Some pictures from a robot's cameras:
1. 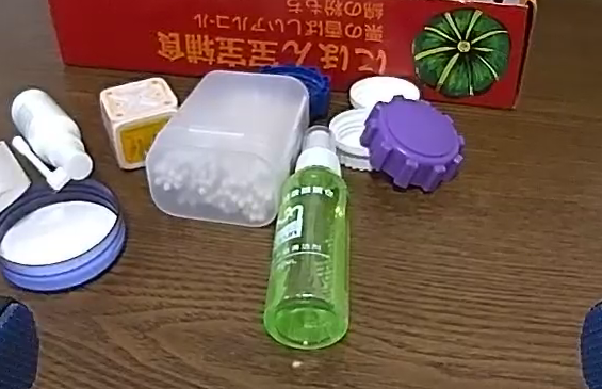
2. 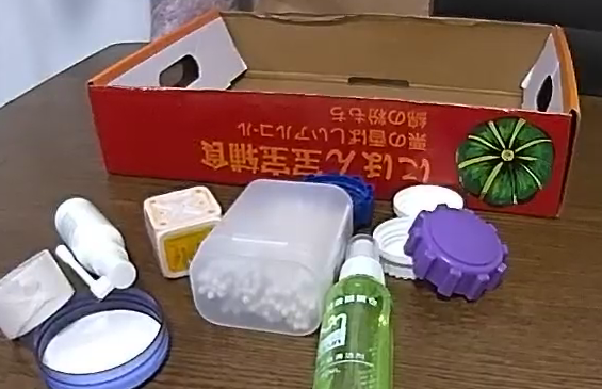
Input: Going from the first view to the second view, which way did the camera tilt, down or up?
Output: up
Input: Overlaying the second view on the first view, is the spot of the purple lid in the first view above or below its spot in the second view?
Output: above
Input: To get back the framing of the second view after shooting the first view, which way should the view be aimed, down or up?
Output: up
